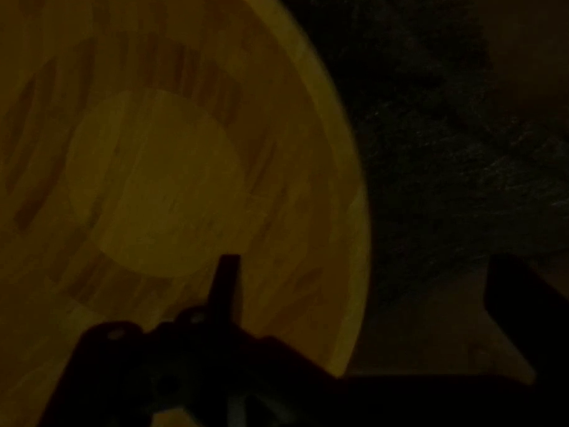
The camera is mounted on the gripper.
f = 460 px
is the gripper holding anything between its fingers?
no, there's nothing to be seen between its fingers.
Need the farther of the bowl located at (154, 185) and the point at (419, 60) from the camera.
bowl located at (154, 185)
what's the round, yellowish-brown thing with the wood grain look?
a wooden bowl
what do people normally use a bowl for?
holding or serving food
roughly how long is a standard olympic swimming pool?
it's 50 metres long.
